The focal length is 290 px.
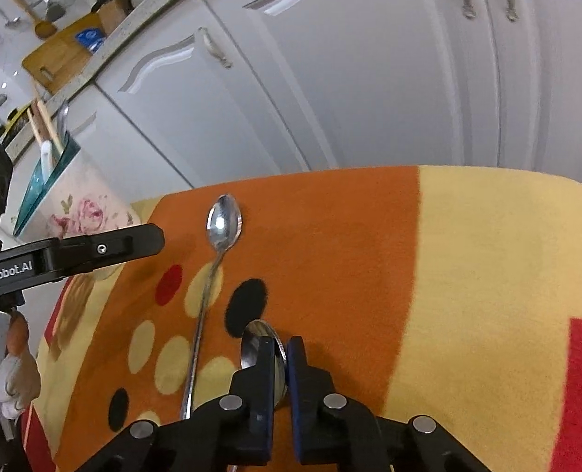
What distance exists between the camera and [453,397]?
8.7cm

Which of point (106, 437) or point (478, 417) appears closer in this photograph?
point (478, 417)

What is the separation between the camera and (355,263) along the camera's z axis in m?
0.145

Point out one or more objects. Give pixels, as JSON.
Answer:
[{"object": "short spoon", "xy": [250, 349]}]

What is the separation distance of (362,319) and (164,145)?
0.837m

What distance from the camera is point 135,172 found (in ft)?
2.456

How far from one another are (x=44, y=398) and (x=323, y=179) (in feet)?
1.248

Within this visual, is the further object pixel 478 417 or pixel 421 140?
pixel 421 140

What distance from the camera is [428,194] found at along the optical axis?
151 millimetres

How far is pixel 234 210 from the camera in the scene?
19.9 cm

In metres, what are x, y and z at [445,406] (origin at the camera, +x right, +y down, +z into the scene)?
(0.063, 0.065, 0.086)

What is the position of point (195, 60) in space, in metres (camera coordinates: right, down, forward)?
(-0.189, -0.377, 0.497)

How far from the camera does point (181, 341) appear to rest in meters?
0.163

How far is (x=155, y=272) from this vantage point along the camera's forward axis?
0.221m

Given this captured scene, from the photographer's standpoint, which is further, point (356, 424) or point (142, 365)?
point (142, 365)

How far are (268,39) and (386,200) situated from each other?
17.19 inches

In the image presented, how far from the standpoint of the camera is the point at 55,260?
0.090m

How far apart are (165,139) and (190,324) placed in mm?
747
